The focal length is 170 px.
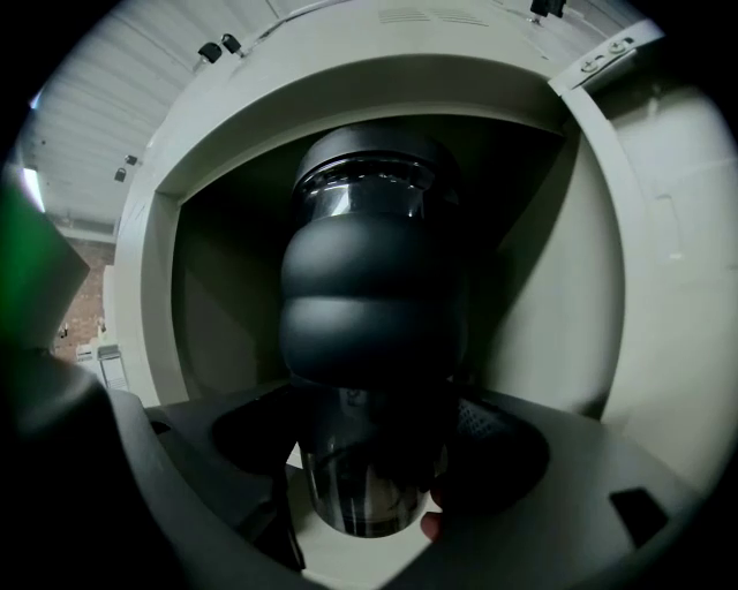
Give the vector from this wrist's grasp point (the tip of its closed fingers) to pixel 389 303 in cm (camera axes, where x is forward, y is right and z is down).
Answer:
(-3.5, 1.4, -5.0)

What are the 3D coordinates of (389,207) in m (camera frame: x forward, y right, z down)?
(0.075, 0.008, -0.040)

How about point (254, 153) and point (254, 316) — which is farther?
point (254, 316)

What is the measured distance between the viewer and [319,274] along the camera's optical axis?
72mm

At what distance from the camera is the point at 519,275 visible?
11.2 cm

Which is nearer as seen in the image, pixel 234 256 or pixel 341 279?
pixel 341 279

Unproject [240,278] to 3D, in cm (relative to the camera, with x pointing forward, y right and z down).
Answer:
(15.4, -13.5, -1.8)

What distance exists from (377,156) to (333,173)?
0.023 metres

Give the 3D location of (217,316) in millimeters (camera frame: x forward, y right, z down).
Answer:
(134, -148, 20)

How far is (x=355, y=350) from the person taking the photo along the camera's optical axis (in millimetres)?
69

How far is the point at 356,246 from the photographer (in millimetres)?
69

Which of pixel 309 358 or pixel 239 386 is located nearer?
pixel 309 358

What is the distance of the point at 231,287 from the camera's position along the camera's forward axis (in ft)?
0.480

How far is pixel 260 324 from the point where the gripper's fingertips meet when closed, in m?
0.137

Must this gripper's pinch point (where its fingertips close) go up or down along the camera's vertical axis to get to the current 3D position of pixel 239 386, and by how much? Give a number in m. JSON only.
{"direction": "down", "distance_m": 0.043}

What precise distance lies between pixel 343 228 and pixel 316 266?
2.0 centimetres

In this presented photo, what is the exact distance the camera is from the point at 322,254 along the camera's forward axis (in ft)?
0.237

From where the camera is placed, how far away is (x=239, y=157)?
0.069m

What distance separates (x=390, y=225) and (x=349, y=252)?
0.021 meters

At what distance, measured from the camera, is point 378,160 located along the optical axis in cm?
7.2

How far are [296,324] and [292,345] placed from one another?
0.037 feet

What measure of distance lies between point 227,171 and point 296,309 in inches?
3.89

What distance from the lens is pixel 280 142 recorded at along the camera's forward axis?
0.217ft

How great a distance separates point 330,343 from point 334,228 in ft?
0.161

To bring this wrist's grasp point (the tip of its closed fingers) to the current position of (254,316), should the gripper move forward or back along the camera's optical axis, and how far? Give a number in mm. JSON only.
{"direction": "forward", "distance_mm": 61}
